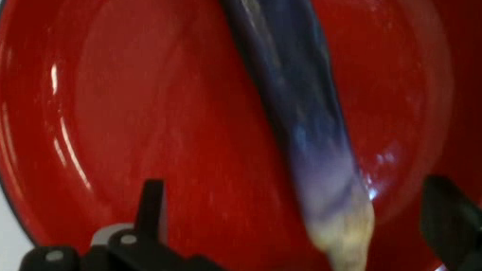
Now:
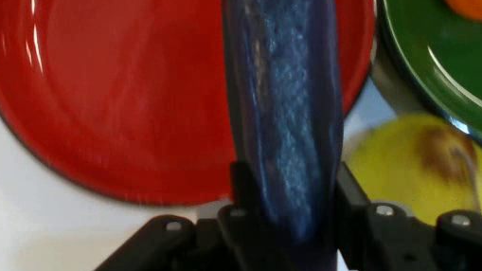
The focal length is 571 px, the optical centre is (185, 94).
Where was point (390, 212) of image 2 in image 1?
on the gripper
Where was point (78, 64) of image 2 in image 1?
[119, 134]
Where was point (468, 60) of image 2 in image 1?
out of view
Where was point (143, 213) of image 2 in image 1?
out of view
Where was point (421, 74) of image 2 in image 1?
out of view
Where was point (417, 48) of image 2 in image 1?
out of view
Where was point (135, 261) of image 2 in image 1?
on the gripper
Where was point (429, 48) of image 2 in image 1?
out of view
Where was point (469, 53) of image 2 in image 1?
out of view
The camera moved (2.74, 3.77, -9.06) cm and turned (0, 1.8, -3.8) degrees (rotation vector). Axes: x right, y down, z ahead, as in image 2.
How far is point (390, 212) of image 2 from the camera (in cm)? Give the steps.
Same point in image 1: it moves with the camera, so can't triangulate
Depth by eye ~ 13.4 cm
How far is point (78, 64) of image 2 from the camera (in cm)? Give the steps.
Same point in image 1: (119, 134)
Lens distortion: small
With the camera's turn undone = (119, 134) rotated by (0, -1.8, 3.8) degrees = (98, 129)
Shift in y = 129 - 64 = 65 px
Pixels from centre = 129 - 94 = 35 px
Depth = (focal length * move down - pixels from centre * move ahead) / shift = (571 * 3.77 - 35 * (-9.06)) / 65 = (2152.67 - (-317.1)) / 65 = 2469.77 / 65 = 38.0 cm
